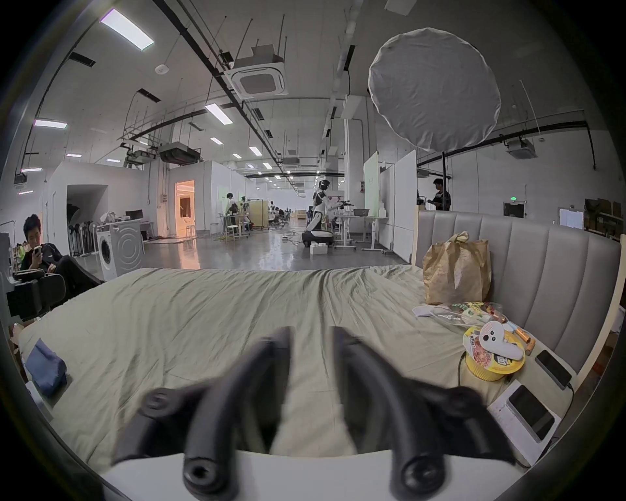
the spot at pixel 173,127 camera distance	4593 mm.
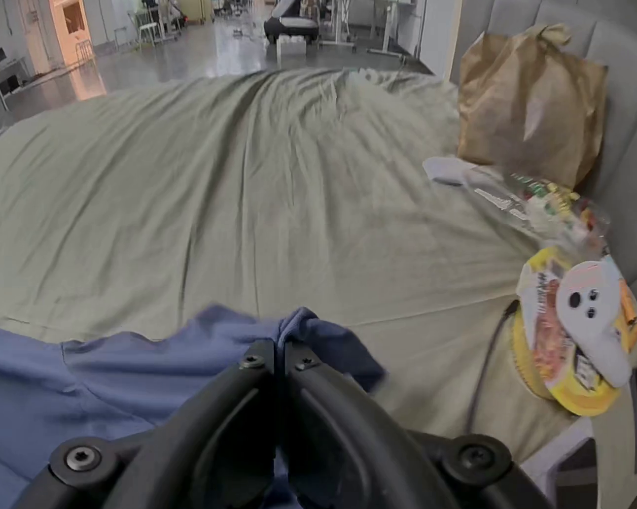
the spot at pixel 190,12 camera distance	4089 mm.
